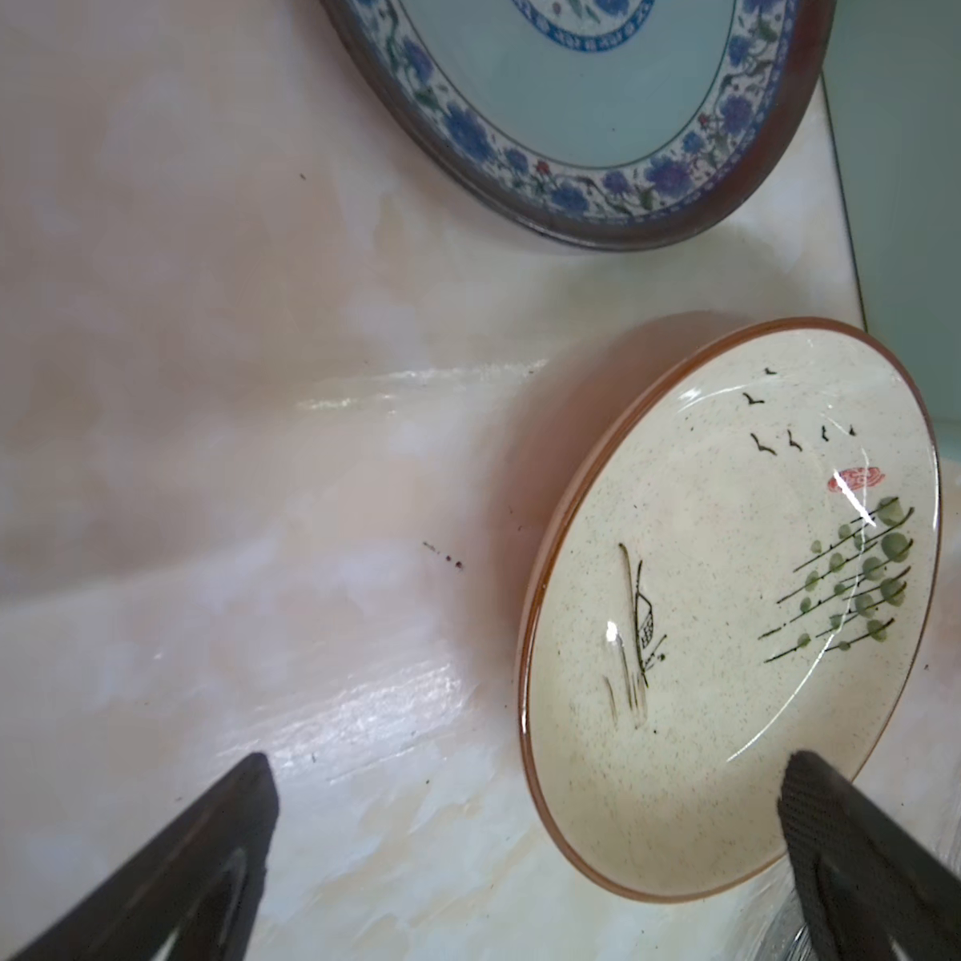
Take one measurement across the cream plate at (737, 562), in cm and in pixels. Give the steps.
Physical size ≈ 17.0 cm
Edge pixels: (630, 896), (822, 320)
Apparent size = √((822 - 630)² + (896 - 320)²) = 607 px
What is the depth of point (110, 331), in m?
0.110
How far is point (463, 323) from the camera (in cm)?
14.3
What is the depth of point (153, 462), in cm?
11.8
